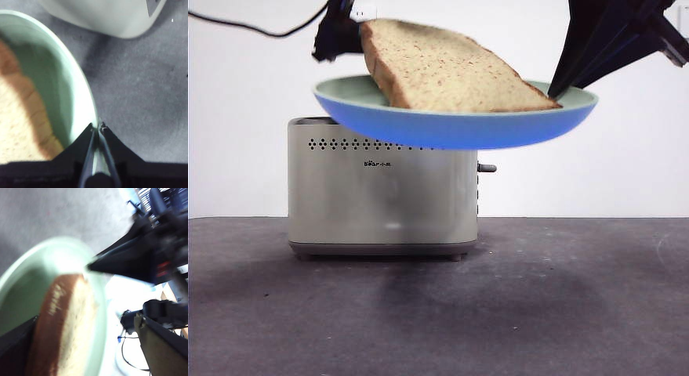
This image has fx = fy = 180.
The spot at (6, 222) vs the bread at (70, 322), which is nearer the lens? bread at (70, 322)
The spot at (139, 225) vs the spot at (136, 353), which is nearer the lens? spot at (139, 225)
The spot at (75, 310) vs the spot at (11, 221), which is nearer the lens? spot at (75, 310)
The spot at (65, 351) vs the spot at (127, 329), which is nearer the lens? spot at (65, 351)
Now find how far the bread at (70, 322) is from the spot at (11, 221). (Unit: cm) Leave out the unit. 34.0
